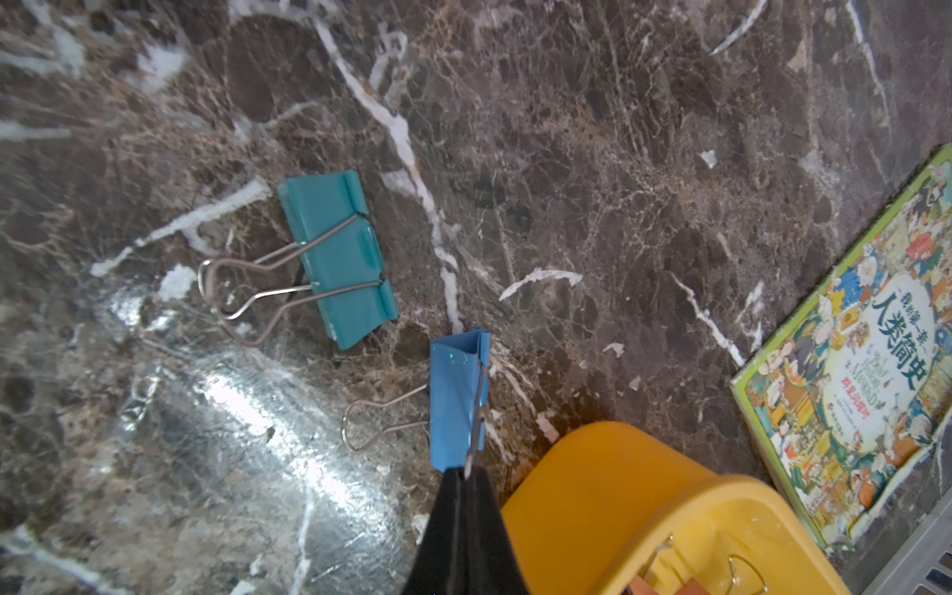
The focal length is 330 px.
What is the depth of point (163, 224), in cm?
10.5
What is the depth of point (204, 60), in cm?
10.1
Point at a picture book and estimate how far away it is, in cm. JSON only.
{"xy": [844, 389], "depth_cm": 23.1}
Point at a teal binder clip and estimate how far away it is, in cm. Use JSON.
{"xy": [335, 246], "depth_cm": 10.8}
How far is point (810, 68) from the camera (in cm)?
17.9
